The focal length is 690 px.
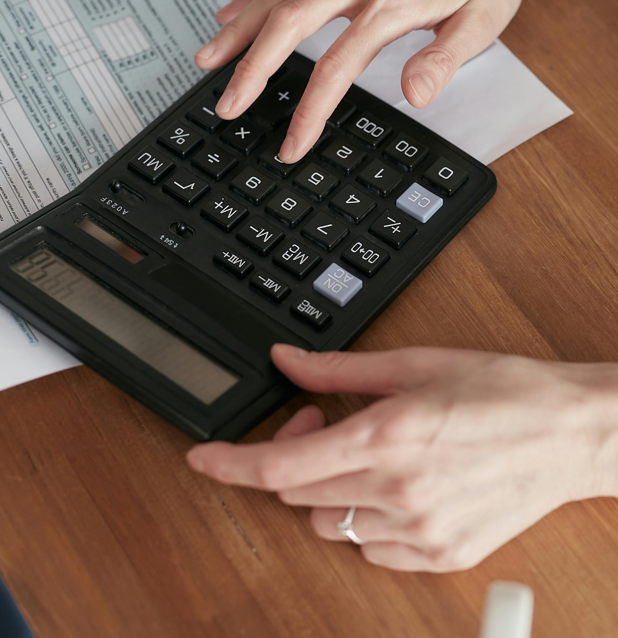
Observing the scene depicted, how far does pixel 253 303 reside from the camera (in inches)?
18.5

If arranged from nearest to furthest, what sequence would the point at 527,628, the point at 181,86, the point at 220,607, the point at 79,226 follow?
the point at 527,628 < the point at 220,607 < the point at 79,226 < the point at 181,86

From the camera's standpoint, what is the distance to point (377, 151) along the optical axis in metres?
0.54

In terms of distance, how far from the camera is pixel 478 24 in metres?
0.59

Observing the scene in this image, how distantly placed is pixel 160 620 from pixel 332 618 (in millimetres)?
98

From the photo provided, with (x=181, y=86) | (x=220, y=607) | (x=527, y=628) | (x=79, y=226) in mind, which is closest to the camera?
(x=527, y=628)

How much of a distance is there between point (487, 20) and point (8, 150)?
1.39 feet

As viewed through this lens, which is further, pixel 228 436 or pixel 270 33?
pixel 270 33

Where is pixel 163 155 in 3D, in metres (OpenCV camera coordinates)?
(-0.11, -0.12, 0.52)

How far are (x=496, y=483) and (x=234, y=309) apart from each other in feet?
0.65

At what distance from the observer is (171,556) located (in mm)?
409

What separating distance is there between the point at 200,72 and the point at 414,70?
0.21 m

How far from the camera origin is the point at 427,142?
21.4 inches

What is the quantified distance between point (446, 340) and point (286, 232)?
14 centimetres

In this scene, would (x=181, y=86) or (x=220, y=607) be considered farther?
(x=181, y=86)

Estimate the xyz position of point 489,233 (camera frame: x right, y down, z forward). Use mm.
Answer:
(142, -67, 543)

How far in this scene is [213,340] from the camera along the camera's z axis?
449 mm

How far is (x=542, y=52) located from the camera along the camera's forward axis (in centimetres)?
64

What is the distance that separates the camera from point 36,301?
1.47 feet

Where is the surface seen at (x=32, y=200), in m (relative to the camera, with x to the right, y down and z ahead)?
(-0.22, -0.09, 0.54)

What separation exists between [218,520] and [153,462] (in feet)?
0.18

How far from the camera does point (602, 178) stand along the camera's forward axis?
1.88 feet

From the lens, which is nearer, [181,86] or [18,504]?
[18,504]
